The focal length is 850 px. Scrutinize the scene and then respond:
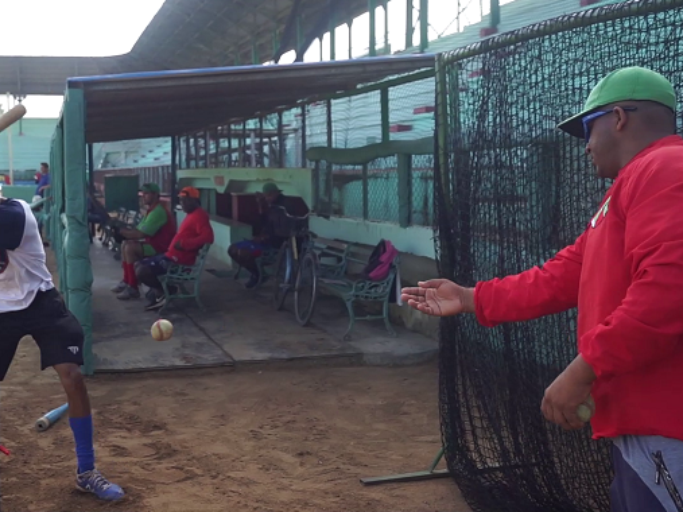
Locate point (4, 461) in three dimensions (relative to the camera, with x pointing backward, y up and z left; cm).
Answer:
(-504, -123, 201)

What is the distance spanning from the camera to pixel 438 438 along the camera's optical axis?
18.3 ft

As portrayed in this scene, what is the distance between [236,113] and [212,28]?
861 centimetres

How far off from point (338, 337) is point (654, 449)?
6.28 metres

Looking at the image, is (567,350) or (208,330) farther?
(208,330)

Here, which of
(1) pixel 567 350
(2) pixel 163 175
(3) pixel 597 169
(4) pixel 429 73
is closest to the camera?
(3) pixel 597 169

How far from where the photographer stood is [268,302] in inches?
412

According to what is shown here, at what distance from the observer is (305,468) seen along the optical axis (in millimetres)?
4996

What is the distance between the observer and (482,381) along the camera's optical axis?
14.0 ft

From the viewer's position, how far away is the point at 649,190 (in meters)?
2.00

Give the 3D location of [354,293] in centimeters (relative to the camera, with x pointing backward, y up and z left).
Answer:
(-824, -36, -13)

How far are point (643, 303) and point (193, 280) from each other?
8111 mm

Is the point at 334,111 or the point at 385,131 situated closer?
the point at 385,131

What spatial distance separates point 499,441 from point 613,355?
2.30 meters

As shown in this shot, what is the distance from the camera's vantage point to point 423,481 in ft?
15.3

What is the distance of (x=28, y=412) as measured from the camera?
609 centimetres

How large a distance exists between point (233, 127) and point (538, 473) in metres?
13.8

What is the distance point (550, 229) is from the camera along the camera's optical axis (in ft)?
12.5

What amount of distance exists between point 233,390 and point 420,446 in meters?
1.97

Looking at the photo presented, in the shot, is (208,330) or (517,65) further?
(208,330)

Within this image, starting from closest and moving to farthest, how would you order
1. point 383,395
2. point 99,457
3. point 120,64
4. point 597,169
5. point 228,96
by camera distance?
point 597,169 → point 99,457 → point 383,395 → point 228,96 → point 120,64

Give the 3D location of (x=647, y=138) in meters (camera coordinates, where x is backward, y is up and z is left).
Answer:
(-2.24, 0.31, -0.79)

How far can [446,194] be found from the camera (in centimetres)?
446
